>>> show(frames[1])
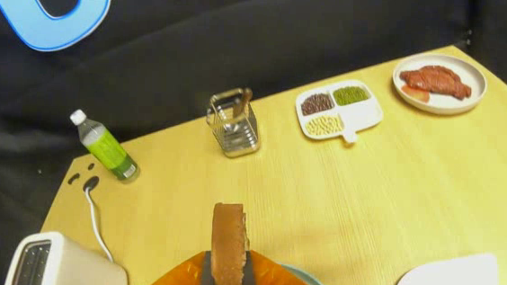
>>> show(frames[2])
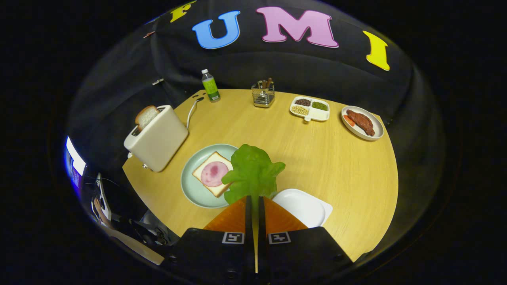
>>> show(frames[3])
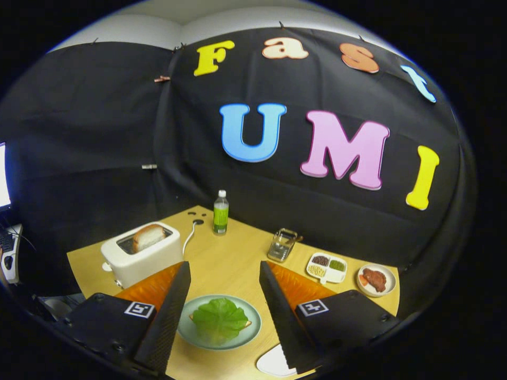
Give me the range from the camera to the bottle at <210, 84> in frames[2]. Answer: Approximately 53.9 cm.
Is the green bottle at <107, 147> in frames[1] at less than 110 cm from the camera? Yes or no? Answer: Yes.
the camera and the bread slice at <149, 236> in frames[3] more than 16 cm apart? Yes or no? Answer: Yes.
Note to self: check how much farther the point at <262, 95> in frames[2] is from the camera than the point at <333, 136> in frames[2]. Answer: I'd say 11.7 cm.
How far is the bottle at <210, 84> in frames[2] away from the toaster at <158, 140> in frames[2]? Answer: Looks like 39.6 cm.
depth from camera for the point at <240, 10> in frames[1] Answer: 56.1 cm.
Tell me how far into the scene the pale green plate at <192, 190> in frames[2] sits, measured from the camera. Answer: I'd say 29.5 cm.
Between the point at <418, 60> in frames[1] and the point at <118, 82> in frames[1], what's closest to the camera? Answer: It's the point at <418, 60> in frames[1].
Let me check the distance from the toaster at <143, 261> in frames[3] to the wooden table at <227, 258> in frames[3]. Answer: The distance is about 32.2 cm.
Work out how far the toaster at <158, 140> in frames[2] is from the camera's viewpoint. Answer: Roughly 33.1 cm.
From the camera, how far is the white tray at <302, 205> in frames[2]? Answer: Looks like 24.9 cm.
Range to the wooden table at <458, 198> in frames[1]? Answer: About 33.4 cm from the camera.
